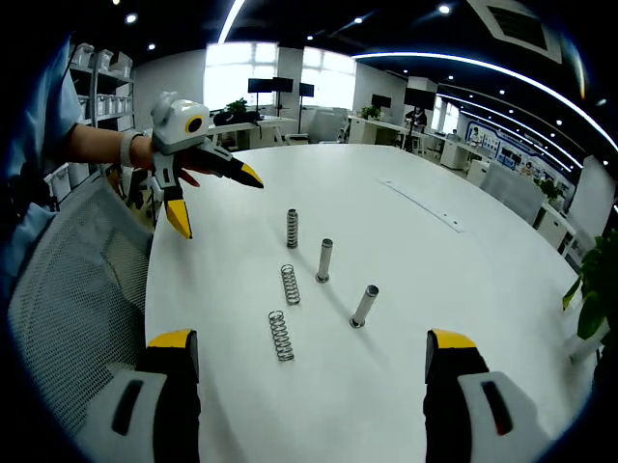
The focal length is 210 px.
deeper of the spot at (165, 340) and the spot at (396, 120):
spot at (396, 120)
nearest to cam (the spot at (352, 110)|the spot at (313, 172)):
spot at (313, 172)
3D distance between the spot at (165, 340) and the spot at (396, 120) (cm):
681.7
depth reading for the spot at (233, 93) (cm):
330.0
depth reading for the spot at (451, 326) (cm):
19.9
